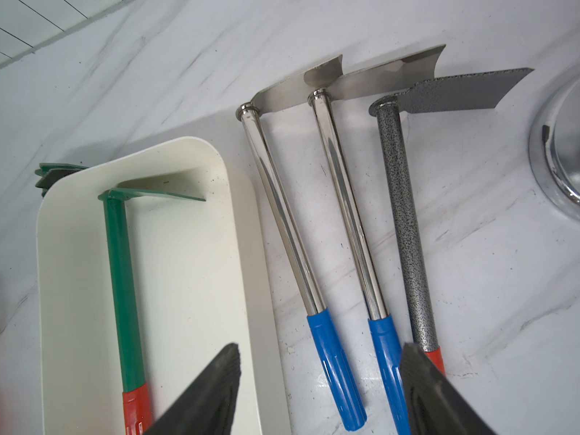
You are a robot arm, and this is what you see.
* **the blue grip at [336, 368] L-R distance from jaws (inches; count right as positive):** 0.5
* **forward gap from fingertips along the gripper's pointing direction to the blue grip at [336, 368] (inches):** 3.8
